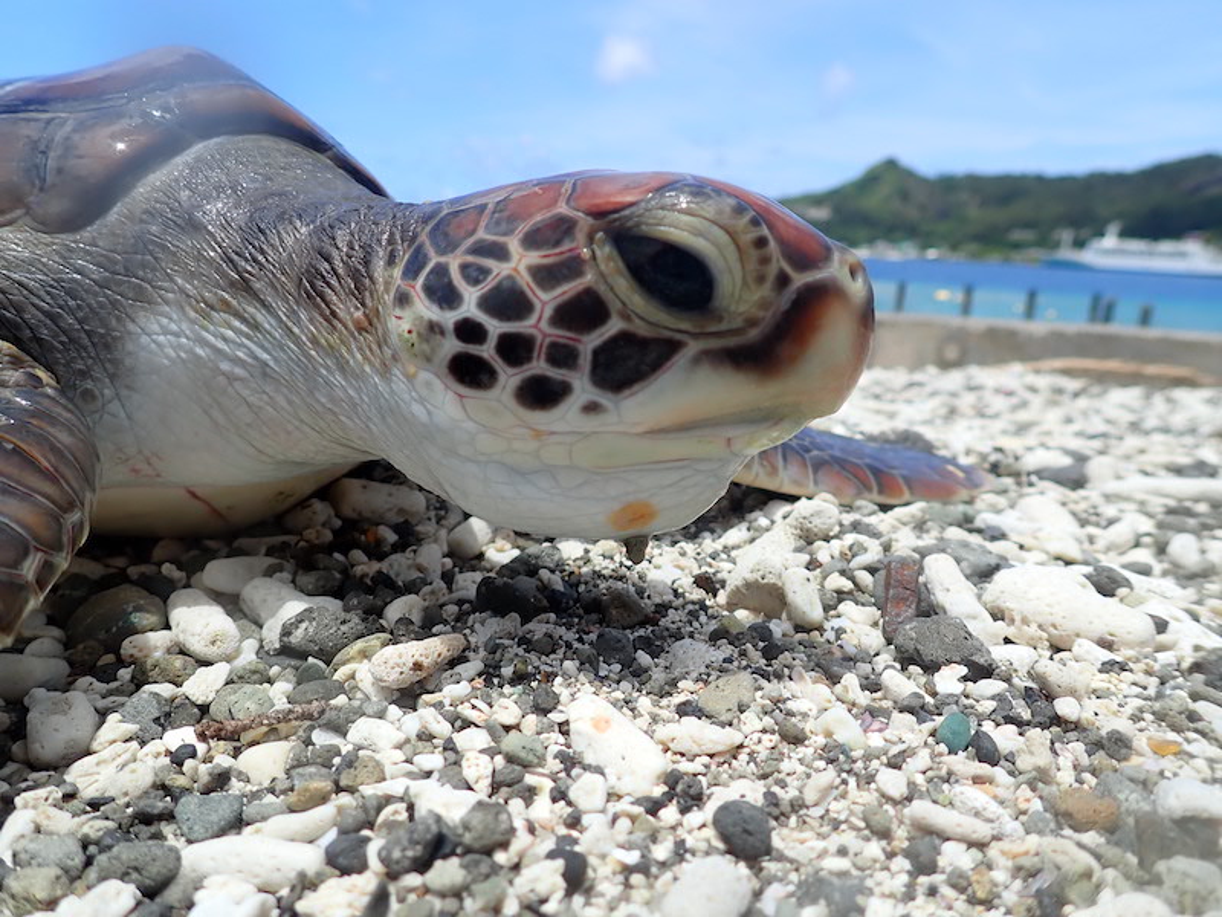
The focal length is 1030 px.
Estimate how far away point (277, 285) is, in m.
0.207
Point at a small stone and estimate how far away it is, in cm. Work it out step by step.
Location: (1065, 609)
Edge pixels: (989, 584), (1154, 636)
Size in the image = √((1154 − 989)² + (636 − 584)²) = 173 px
Actual size ≈ 3.4 cm
Depth = focal length × actual size / size in the image = 1030 × 3.4 / 173 = 20.2 cm
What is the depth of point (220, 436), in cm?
21.2
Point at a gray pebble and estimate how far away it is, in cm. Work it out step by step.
Location: (324, 631)
Edge pixels: (280, 639), (378, 624)
Size in the image = √((378 − 280)² + (639 − 624)²) = 99 px
Actual size ≈ 1.8 cm
Depth = focal length × actual size / size in the image = 1030 × 1.8 / 99 = 18.7 cm
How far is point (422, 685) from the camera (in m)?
0.175
